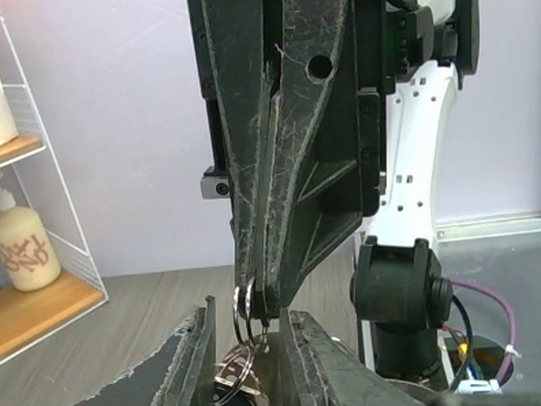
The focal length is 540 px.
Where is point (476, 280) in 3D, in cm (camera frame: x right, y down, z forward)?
(26.1, 9.9, 67.6)

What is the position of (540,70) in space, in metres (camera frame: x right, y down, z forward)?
(0.352, -0.172, 0.721)

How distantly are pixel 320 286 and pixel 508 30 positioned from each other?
1.336 ft

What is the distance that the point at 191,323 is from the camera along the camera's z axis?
0.414ft

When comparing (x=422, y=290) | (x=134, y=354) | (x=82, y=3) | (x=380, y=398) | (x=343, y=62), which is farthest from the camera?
(x=82, y=3)

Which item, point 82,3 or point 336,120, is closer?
point 336,120

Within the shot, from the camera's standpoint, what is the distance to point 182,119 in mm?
783

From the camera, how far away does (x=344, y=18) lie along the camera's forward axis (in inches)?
6.98

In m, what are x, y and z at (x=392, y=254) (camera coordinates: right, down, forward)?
(0.112, 0.048, 0.491)

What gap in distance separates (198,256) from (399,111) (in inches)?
17.59

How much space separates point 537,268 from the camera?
67.6cm

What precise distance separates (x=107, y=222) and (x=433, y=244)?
21.67 inches

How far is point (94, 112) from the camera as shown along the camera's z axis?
790 millimetres

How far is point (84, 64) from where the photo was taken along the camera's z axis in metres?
0.764

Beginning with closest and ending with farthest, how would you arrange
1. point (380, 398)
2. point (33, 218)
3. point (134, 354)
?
point (380, 398)
point (134, 354)
point (33, 218)

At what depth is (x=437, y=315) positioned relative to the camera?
1.608ft

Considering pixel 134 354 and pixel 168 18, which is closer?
pixel 134 354

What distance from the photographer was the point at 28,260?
0.811m

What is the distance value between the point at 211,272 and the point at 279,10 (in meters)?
0.664

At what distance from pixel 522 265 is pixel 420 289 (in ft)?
0.960

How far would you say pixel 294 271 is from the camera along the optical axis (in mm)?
169

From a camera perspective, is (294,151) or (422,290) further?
(422,290)

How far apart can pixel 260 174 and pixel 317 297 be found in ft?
1.841
